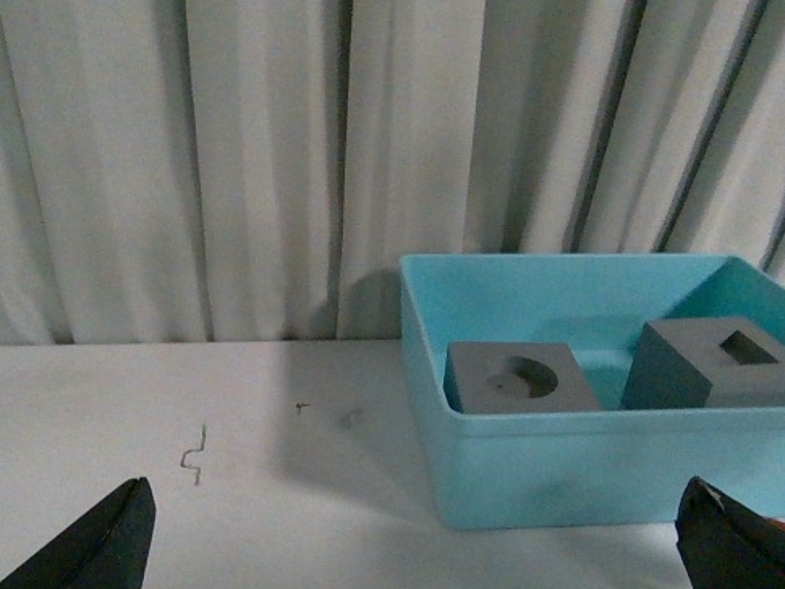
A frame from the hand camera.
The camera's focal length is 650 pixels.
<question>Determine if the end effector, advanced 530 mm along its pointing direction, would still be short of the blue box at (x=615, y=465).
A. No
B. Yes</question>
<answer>A. No</answer>
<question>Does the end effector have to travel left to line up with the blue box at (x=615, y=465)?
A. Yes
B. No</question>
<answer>B. No</answer>
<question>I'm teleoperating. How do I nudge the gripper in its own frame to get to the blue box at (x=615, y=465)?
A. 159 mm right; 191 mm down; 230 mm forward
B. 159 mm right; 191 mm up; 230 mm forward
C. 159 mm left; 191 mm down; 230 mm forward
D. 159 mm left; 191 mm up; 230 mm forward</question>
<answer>A. 159 mm right; 191 mm down; 230 mm forward</answer>
